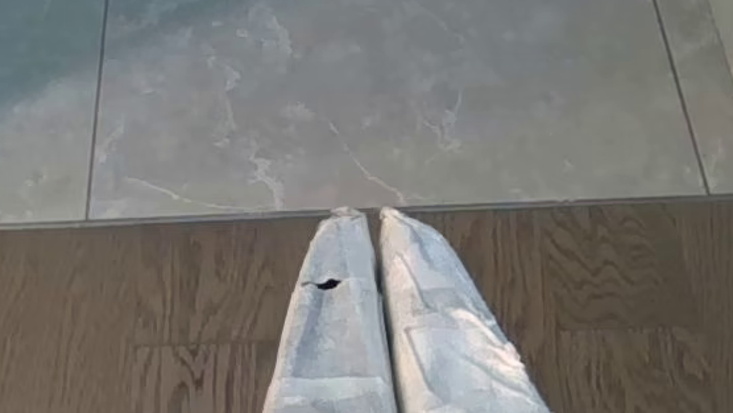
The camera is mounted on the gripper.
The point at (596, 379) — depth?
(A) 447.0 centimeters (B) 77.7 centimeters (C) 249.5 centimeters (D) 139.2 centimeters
B
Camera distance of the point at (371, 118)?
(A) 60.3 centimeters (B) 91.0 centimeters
B
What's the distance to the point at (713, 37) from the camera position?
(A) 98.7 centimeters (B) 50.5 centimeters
A
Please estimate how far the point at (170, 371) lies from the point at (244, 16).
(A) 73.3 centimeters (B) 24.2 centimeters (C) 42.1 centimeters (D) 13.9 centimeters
C
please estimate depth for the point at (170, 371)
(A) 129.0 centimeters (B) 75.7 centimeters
B
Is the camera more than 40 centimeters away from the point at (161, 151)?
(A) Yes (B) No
A
